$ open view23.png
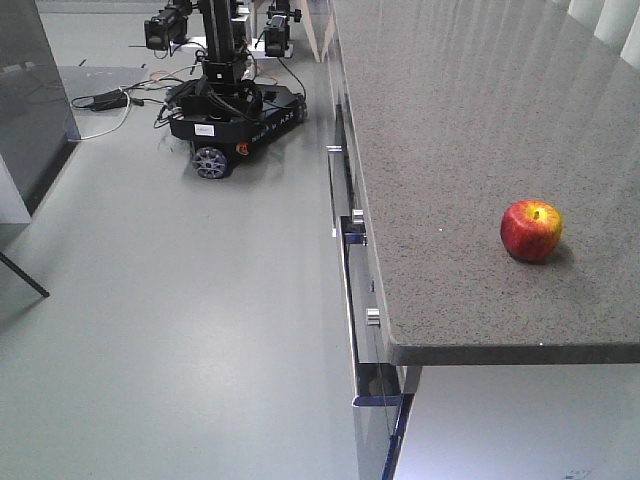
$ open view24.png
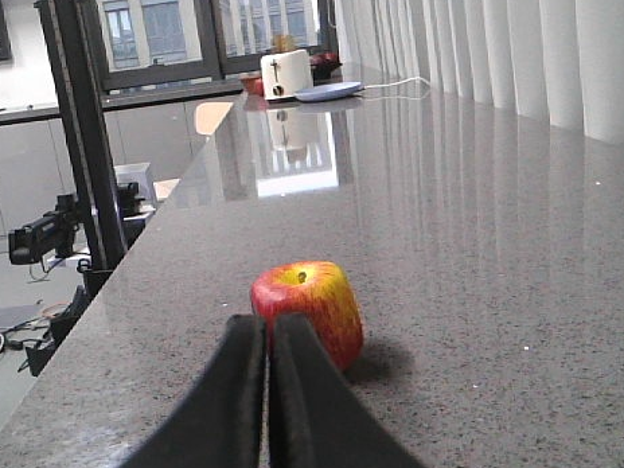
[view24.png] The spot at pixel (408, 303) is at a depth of 52.1 centimeters.
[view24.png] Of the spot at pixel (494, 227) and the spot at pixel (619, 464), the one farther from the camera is the spot at pixel (494, 227).
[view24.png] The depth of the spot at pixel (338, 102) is 205.6 centimeters.
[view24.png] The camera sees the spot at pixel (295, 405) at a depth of 9.1 centimeters.
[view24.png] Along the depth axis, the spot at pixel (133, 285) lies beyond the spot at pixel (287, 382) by 54.3 centimeters.
